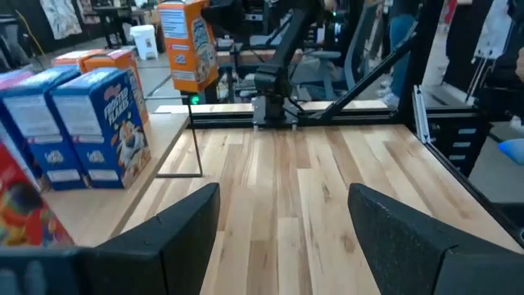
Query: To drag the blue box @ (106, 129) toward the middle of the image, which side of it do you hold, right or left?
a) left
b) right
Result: b
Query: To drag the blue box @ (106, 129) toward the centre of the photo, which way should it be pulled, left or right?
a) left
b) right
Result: b
